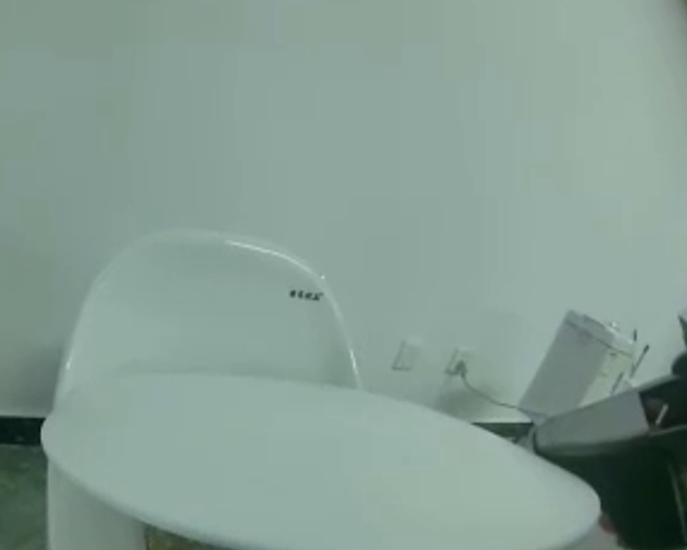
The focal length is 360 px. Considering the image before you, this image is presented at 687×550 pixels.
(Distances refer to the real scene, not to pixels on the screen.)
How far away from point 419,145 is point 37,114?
0.76 meters

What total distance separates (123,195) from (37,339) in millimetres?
344

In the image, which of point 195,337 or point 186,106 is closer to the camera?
point 195,337

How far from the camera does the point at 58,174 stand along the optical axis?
0.52m

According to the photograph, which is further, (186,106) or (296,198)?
(296,198)

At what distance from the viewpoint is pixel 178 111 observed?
0.60 meters

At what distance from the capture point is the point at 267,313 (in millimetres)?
473

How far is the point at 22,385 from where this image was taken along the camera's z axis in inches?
21.10

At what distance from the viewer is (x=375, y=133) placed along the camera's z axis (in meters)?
0.81

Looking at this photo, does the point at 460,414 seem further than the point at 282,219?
Yes

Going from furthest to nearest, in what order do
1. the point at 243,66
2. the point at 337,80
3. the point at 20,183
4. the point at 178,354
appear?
the point at 337,80 > the point at 243,66 > the point at 20,183 > the point at 178,354

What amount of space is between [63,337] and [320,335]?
1.713ft

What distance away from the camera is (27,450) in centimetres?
53.2

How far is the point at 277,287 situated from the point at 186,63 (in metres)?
0.44

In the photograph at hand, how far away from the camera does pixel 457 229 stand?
3.256 ft

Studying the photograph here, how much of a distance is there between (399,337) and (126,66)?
0.87 metres

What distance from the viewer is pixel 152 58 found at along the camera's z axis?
1.834 ft

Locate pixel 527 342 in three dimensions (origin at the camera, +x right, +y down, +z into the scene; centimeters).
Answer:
(66.6, 20.6, 132.9)

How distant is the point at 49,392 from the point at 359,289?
760mm

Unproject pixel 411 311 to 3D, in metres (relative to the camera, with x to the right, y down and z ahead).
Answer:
(0.180, 0.090, 1.002)

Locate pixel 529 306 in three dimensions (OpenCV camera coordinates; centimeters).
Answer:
(62.5, 7.7, 126.2)

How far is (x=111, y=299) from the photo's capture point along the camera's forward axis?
1.160 ft

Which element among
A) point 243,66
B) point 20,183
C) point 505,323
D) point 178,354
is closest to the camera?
point 178,354
